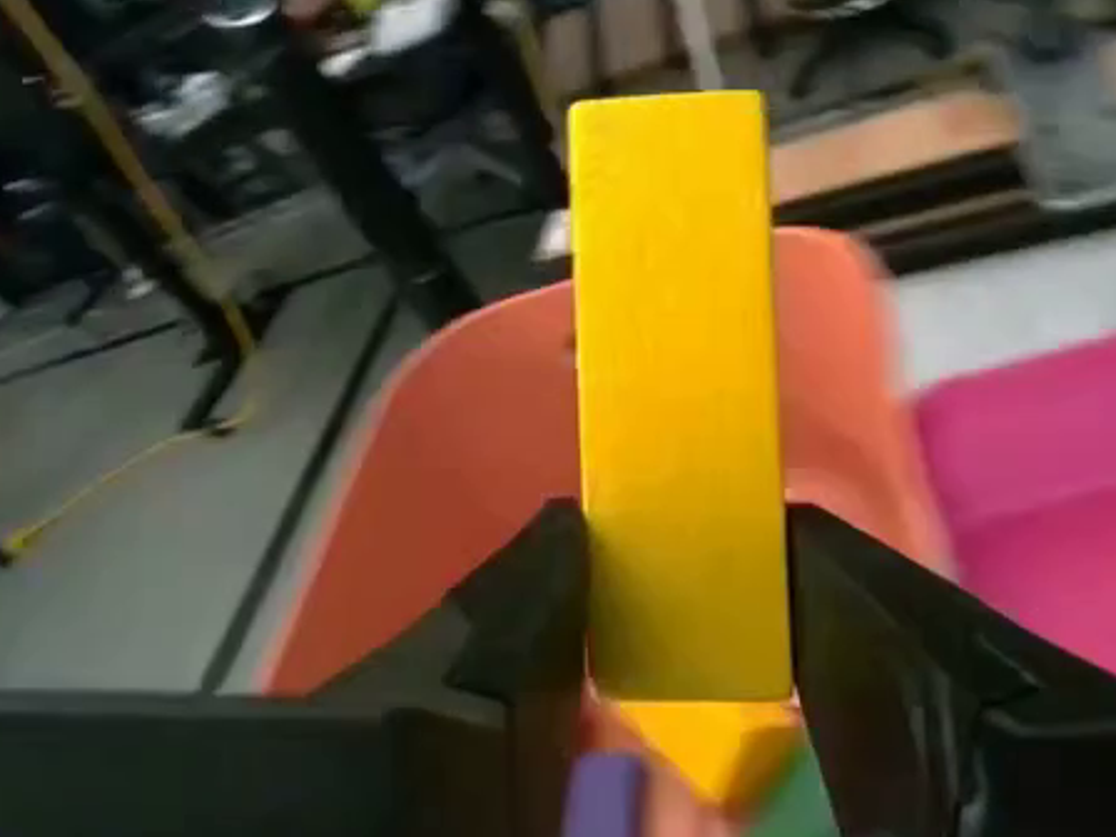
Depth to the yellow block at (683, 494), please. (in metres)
0.100 metres
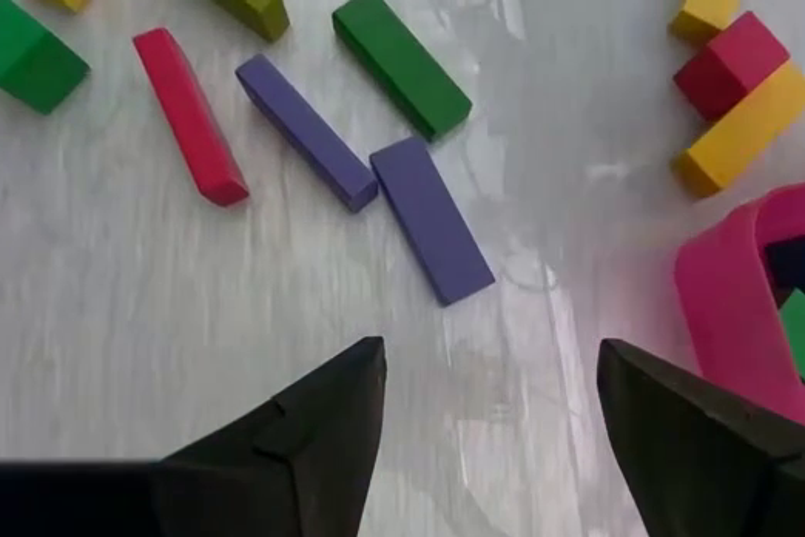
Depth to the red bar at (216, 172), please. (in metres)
0.209 metres
